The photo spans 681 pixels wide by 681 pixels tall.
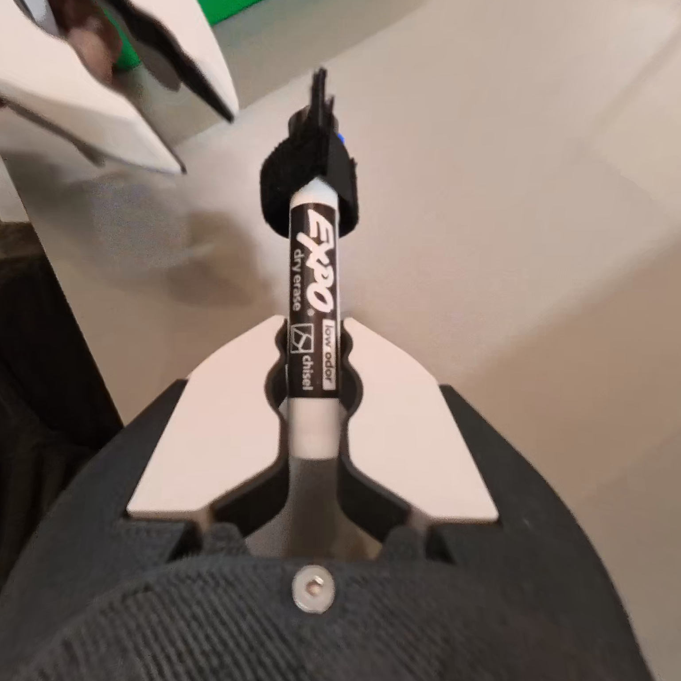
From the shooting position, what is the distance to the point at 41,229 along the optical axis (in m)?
0.215

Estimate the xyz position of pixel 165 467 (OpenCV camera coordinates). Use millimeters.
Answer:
(-36, 26, 69)

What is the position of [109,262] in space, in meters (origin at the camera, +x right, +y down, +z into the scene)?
(-0.142, -0.047, 0.207)

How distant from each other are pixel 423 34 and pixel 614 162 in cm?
16.0

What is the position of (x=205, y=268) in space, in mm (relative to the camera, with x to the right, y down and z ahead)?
(-81, -43, 206)

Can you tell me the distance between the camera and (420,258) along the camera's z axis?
8.17 inches

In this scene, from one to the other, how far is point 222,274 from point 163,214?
61 millimetres

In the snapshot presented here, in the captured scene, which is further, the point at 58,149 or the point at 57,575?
the point at 58,149

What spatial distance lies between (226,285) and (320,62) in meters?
0.185

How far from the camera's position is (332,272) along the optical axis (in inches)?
4.62

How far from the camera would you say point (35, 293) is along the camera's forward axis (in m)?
0.273

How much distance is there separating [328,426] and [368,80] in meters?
0.253

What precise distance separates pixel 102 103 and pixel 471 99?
8.93 inches

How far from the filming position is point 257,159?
0.231m

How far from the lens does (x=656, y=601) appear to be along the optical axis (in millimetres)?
155

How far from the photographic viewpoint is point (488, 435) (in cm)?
8.4

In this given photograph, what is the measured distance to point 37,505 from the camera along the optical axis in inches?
8.71

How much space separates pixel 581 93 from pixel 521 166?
7.3 cm

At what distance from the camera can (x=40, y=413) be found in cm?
25.4
